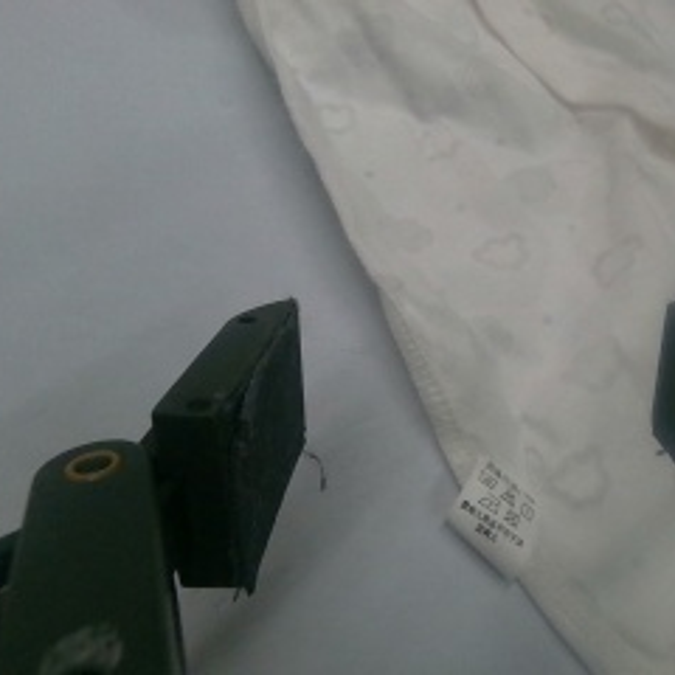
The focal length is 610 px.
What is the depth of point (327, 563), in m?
0.128
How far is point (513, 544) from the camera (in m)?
0.135
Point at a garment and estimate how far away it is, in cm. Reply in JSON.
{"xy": [561, 144], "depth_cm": 21.2}
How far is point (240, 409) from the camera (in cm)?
7.4
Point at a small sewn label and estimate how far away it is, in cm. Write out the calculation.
Location: (496, 510)
Edges: (464, 481), (530, 547)
Span in the image = √((530 − 464)² + (547 − 481)²) = 93 px
True span ≈ 2.0 cm
Depth = focal length × true span / span in the image = 610 × 2.0 / 93 = 13.1 cm
